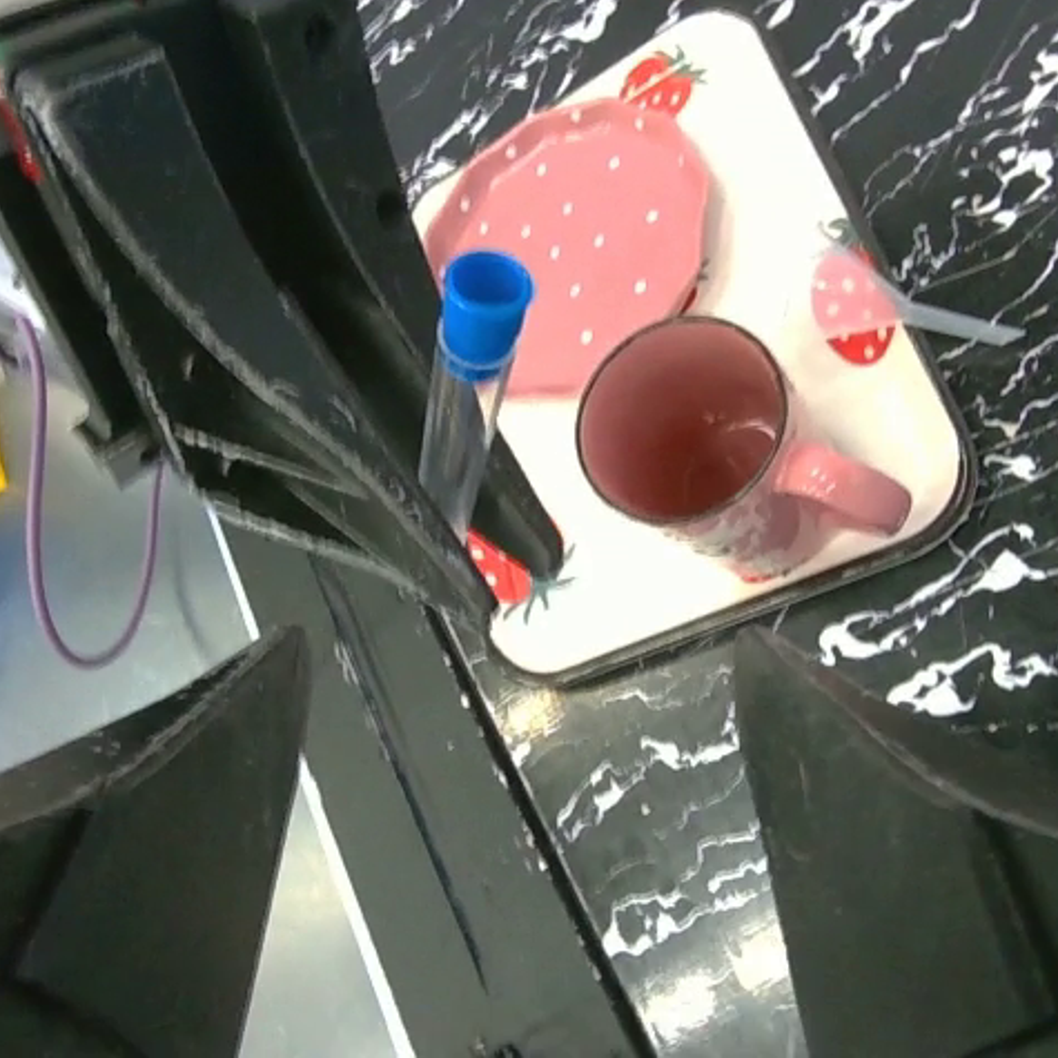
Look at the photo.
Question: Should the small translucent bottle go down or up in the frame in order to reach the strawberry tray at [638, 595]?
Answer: down

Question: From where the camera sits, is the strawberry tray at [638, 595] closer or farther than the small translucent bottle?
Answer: farther

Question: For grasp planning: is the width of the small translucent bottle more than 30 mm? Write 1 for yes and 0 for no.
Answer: 0

